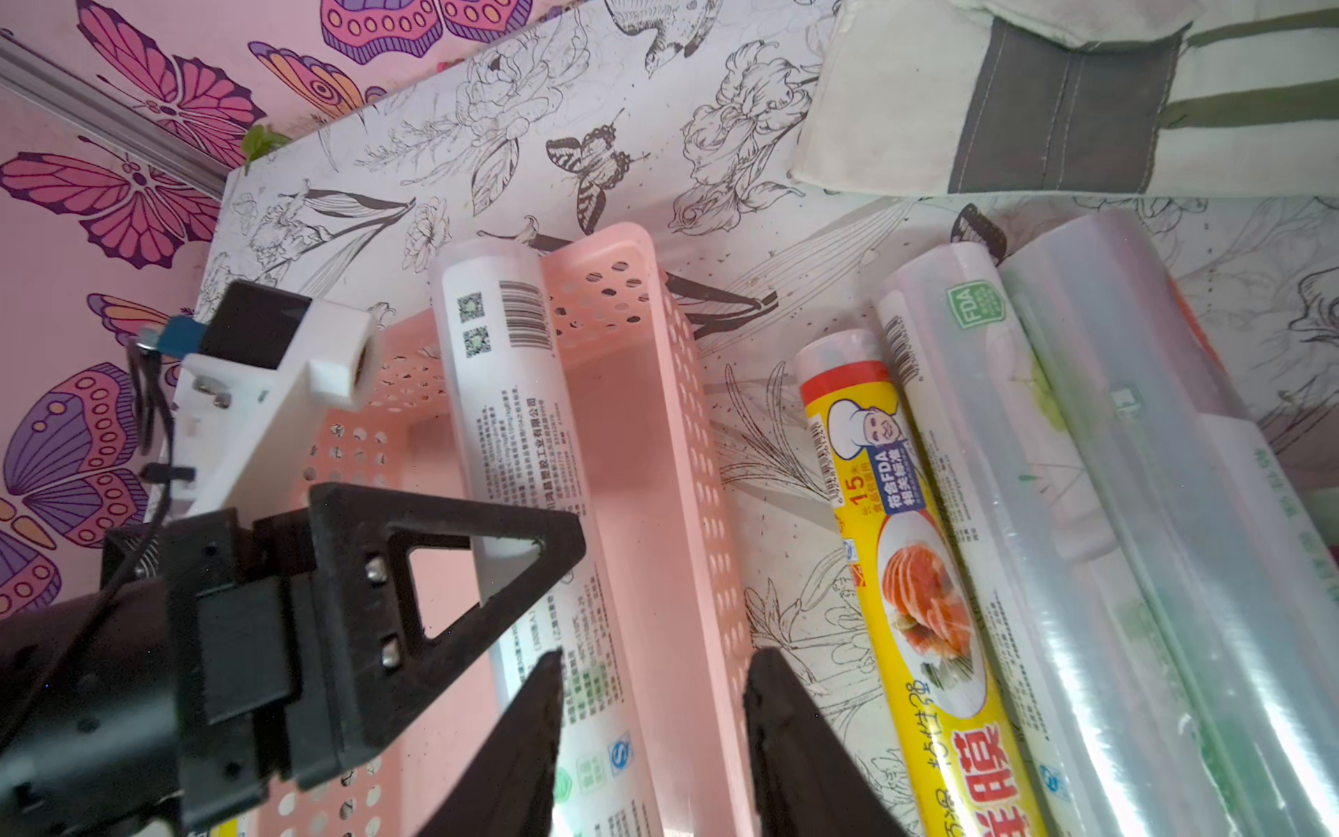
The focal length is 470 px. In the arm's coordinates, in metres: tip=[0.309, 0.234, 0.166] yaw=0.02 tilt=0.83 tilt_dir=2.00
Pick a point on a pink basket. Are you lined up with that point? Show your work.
Pink basket: at (625, 335)
Spot straight below the gripper: (784, 609)
Error right in the picture ≈ -0.084 m
Error up in the picture ≈ 0.144 m
Picture right, in the arm's axes = (cos(yaw), sin(yaw)) = (cos(0.02), sin(0.02)) = (1.000, 0.020)
Picture up, in the arm's axes = (-sin(yaw), cos(yaw)) = (-0.020, 1.000)
Move = error right × picture right + error up × picture up = -0.084 × (1.000, 0.020) + 0.144 × (-0.020, 1.000) = (-0.087, 0.142) m
New position = tip + move = (0.309, 0.234) + (-0.087, 0.142) = (0.222, 0.376) m
Length of the move = √((-0.087)² + 0.142²) = 0.167 m
Lined up (within 0.02 m)? 0.167 ≥ 0.02, so no
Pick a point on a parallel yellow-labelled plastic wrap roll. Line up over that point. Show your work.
Parallel yellow-labelled plastic wrap roll: at (959, 748)
Spot straight below the gripper: (784, 609)
Error right in the picture ≈ 0.064 m
Error up in the picture ≈ -0.037 m
Picture right, in the arm's axes = (cos(yaw), sin(yaw)) = (cos(0.02), sin(0.02)) = (1.000, 0.020)
Picture up, in the arm's axes = (-sin(yaw), cos(yaw)) = (-0.020, 1.000)
Move = error right × picture right + error up × picture up = 0.064 × (1.000, 0.020) + (-0.037) × (-0.020, 1.000) = (0.065, -0.036) m
New position = tip + move = (0.309, 0.234) + (0.065, -0.036) = (0.374, 0.198) m
Length of the move = √(0.065² + (-0.036)²) = 0.074 m
Lined up before the move (within 0.02 m)? 0.074 ≥ 0.02, so no
